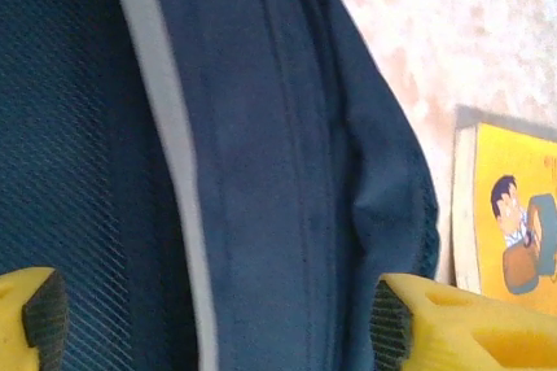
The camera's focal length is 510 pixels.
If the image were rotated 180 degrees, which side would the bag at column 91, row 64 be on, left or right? Right
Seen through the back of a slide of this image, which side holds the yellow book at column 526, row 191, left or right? Left
